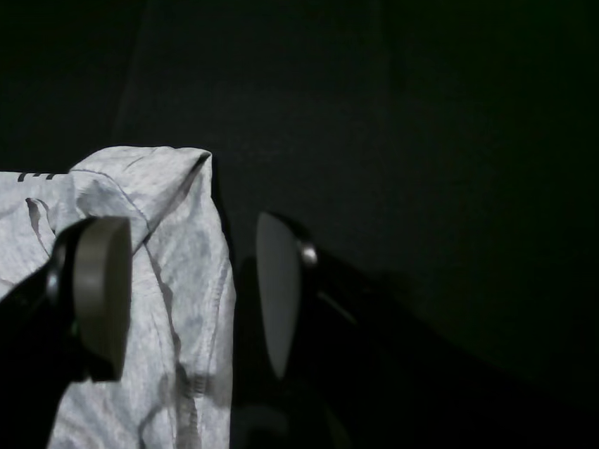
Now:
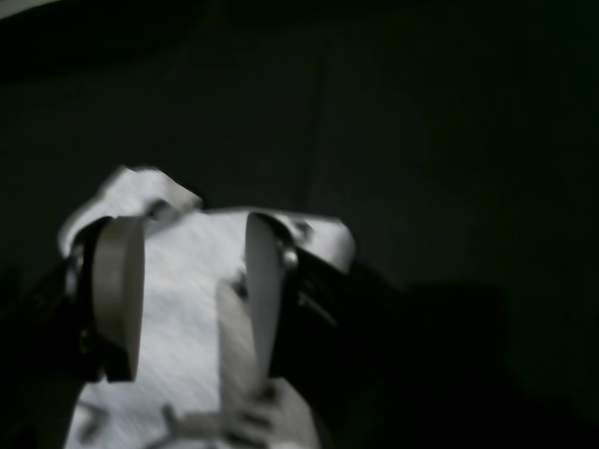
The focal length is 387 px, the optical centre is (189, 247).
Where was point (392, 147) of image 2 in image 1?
[195, 41]
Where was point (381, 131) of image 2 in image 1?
[189, 29]
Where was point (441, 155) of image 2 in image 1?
[227, 48]
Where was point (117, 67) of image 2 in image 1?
out of view
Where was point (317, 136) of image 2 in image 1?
[142, 31]
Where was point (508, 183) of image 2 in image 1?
[266, 69]
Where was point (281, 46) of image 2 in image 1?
out of view
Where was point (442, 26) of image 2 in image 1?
out of view
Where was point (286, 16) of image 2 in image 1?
out of view
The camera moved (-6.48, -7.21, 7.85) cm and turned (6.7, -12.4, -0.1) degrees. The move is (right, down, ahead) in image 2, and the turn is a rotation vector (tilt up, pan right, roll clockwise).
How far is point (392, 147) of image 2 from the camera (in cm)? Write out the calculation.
In image 1: (195, 41)
Lens distortion: small
Without the rotation = (195, 41) rotated by (-6.7, 12.4, 0.1) degrees = (278, 92)
Disparity in x = 278 - 392 = -114 px
Pixels from centre = 278 - 189 = 89 px
Depth = (focal length × move right - pixels from centre × move ahead) / disparity = (387 × (-6.48) - 89 × 7.85) / (-114) = (-2507.76 - 698.65) / (-114) = -3206.41 / (-114) = 28.1 cm
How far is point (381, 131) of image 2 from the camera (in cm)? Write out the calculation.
In image 1: (189, 29)
Lens distortion: small
Without the rotation = (189, 29) rotated by (-6.7, 12.4, 0.1) degrees = (272, 81)
Disparity in x = 272 - 381 = -109 px
Pixels from centre = 272 - 189 = 83 px
Depth = (focal length × move right - pixels from centre × move ahead) / disparity = (387 × (-6.48) - 83 × 7.85) / (-109) = (-2507.76 - 651.55) / (-109) = -3159.31 / (-109) = 29.0 cm
